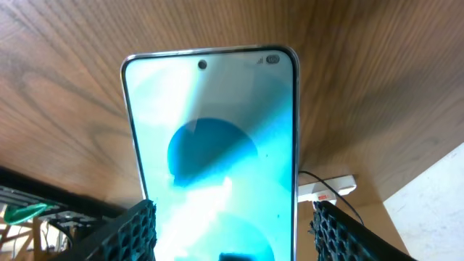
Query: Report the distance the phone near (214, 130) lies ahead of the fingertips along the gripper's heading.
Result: approximately 0.5 inches
